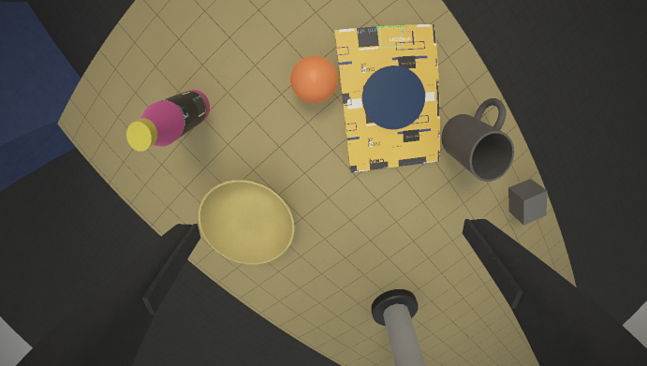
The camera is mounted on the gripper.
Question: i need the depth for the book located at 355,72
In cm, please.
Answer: approximately 37.8 cm

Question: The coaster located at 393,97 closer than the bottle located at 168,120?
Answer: no

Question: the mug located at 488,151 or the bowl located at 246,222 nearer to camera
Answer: the mug

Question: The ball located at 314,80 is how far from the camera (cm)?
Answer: approximately 33.4 cm

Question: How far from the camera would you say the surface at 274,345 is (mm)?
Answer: approximately 1860 mm

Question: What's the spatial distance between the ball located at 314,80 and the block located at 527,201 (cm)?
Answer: approximately 37.6 cm

